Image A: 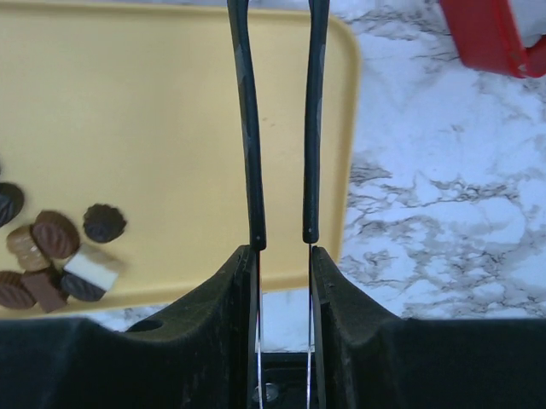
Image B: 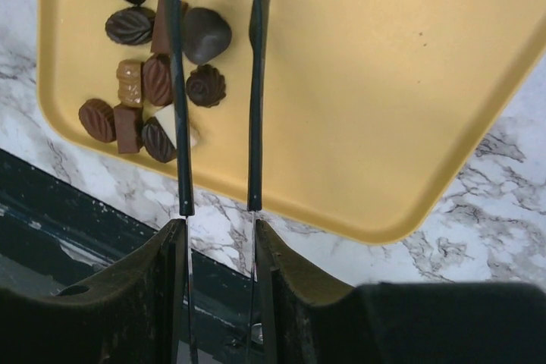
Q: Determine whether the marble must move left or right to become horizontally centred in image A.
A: Left
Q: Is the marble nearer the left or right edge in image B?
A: Right
